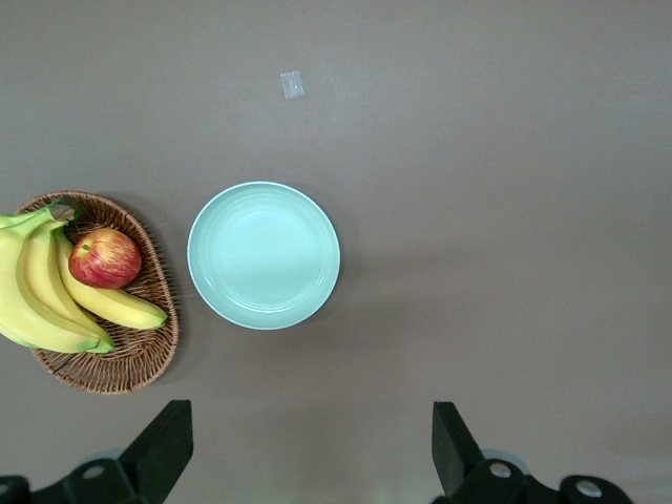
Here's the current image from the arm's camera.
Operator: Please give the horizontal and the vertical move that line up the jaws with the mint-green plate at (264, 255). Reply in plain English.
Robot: Needs 9.2 cm to the left and 2.9 cm up to point at the mint-green plate.
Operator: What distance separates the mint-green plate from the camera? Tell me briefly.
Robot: Looks like 54.9 cm.
